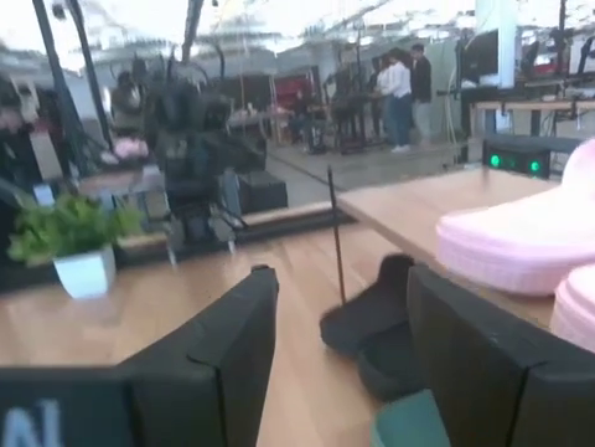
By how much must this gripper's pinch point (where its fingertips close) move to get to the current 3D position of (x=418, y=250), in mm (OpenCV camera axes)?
(68, -1, 162)

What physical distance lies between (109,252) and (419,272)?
0.62 metres

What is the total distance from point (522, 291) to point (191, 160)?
512 millimetres

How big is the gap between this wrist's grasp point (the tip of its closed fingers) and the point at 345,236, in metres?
0.64

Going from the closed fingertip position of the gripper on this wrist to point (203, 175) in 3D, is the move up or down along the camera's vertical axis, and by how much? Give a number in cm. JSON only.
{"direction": "up", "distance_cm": 9.2}

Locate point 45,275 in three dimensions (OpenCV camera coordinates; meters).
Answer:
(-0.439, 0.090, 0.708)

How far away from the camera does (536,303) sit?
0.19 m

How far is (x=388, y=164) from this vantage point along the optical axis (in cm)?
407.7

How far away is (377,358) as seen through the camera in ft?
1.13

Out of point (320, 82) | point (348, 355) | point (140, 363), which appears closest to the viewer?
point (140, 363)

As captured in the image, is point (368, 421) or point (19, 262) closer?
point (368, 421)

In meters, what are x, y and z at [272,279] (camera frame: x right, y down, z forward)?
(-0.006, 0.013, 0.094)

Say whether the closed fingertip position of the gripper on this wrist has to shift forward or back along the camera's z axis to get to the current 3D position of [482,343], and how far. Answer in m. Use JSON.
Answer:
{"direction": "back", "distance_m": 0.043}

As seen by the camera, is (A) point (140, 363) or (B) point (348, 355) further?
(B) point (348, 355)

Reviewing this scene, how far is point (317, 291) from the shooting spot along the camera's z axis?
54.6 cm

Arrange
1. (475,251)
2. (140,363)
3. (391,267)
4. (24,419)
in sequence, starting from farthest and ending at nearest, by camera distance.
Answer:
(391,267)
(475,251)
(140,363)
(24,419)

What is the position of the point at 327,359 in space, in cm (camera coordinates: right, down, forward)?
(3.1, 13.6, 40.0)

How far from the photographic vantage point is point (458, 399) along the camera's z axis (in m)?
0.08

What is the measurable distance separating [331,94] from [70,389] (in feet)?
13.54

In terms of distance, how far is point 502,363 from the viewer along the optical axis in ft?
0.20

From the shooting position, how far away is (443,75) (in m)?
3.94

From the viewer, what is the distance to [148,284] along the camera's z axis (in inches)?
25.35

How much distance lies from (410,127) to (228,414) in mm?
4262

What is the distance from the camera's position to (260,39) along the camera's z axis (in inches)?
147.11

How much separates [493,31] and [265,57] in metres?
2.13

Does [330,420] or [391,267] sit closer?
[330,420]

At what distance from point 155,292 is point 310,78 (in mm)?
3622
